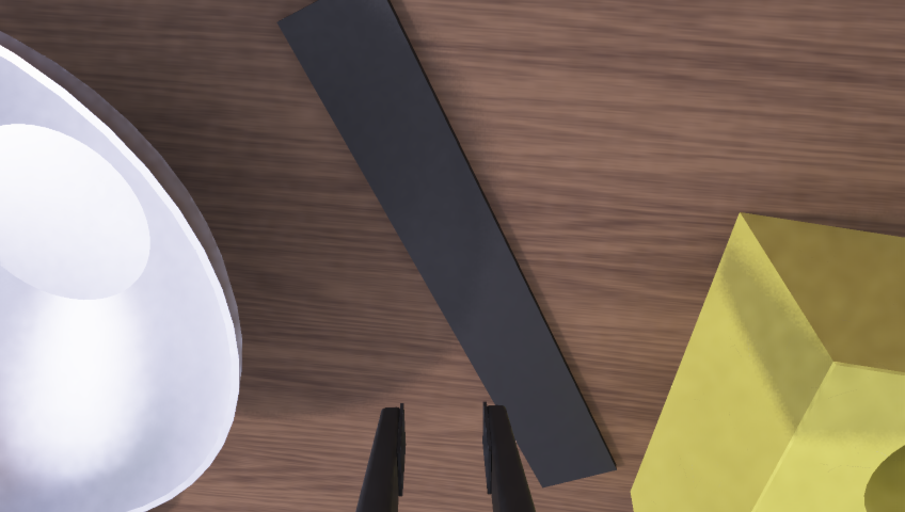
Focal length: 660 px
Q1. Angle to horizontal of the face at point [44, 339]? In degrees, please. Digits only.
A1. 39

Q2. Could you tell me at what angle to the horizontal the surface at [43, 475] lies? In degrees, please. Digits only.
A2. 61

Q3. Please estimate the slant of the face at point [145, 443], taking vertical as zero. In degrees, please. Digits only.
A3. 37

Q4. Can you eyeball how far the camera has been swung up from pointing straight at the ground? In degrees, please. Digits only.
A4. 31

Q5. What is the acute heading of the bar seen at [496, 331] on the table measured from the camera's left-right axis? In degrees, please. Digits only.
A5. 64

